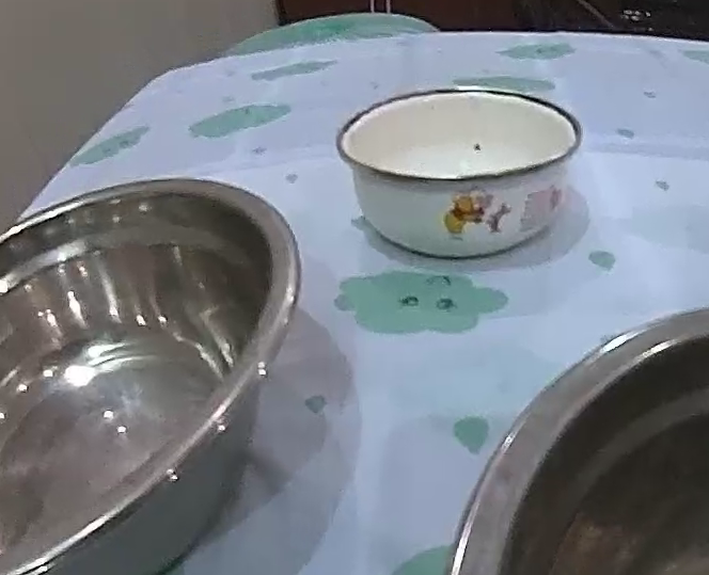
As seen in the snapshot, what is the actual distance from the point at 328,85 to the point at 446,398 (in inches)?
13.47

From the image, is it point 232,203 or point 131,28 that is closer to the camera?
point 232,203

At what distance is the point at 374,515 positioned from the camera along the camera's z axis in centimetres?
18.0

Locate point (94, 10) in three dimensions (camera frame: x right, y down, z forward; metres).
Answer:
(-0.483, -0.518, 1.039)

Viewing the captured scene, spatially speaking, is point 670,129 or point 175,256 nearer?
point 175,256

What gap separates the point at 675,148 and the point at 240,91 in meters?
0.33

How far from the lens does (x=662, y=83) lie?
0.45 meters

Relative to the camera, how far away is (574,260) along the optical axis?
266 mm

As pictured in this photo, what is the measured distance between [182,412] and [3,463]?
78 mm

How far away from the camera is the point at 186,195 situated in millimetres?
237

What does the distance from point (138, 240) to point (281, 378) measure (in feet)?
0.27

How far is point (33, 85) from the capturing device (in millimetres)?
859

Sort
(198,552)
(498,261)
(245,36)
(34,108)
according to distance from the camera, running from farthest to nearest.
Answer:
(245,36) > (34,108) > (498,261) > (198,552)

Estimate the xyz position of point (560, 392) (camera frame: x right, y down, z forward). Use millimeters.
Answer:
(39, 19, 118)

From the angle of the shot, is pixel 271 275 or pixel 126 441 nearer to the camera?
pixel 271 275

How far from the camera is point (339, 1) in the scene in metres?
2.51

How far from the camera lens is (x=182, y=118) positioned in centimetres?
48.6

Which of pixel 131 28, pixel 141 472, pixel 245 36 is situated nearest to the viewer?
pixel 141 472

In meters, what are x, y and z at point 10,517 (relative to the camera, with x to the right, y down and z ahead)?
(-0.127, 0.070, 0.201)

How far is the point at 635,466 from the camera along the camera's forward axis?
13.2 centimetres

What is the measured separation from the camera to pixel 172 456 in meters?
0.14

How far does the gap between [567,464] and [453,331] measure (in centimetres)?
12.3

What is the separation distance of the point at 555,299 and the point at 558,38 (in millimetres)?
412
